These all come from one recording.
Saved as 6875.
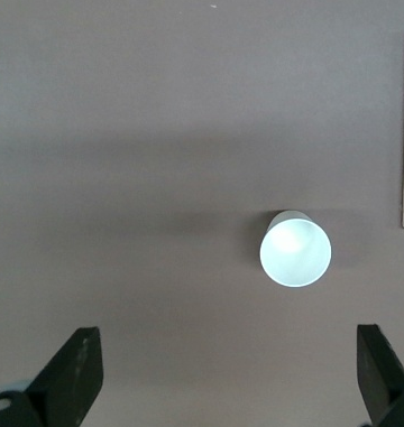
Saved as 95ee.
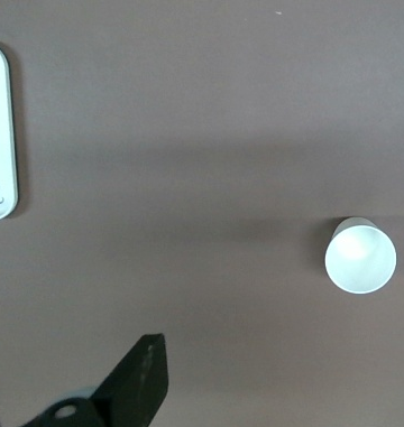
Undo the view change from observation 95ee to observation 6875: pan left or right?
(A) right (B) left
B
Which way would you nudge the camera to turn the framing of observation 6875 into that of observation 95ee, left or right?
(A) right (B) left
B
